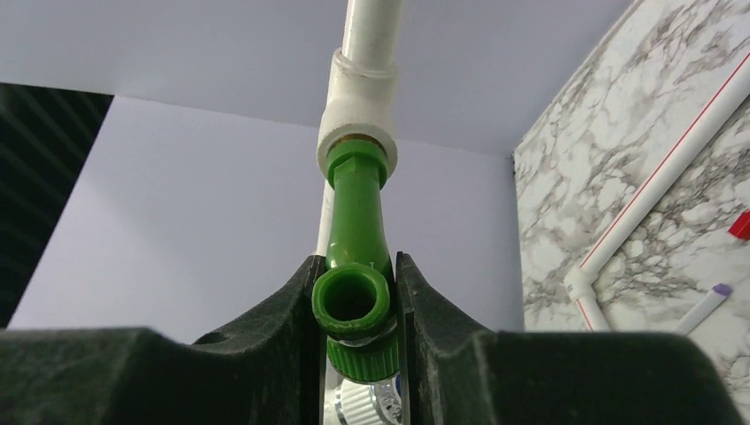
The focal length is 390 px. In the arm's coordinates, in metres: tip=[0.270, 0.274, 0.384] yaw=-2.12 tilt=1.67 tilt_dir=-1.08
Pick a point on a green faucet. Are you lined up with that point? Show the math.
Green faucet: at (356, 221)
Spot straight below the gripper: right of the image
Gap right in the image: about 0.018 m, ignoring height (the point only appears left of the landing spot because of the viewpoint)
Gap up in the image: about -0.005 m
Image right, in the arm's axes = (cos(yaw), sin(yaw)) = (cos(-2.12), sin(-2.12)) = (-0.522, -0.853)
Image up, in the arm's axes = (-sin(yaw), cos(yaw)) = (0.853, -0.522)
Move = gap right * image right + gap up * image up = 0.018 * (-0.522, -0.853) + (-0.005) * (0.853, -0.522) = (-0.014, -0.013) m
New position = tip + move = (0.270, 0.274) + (-0.014, -0.013) = (0.256, 0.261) m
Distance to move = sqrt((-0.014)^2 + (-0.013)^2) = 0.019 m
Lined up (within 0.02 m)? 0.019 < 0.02, so yes
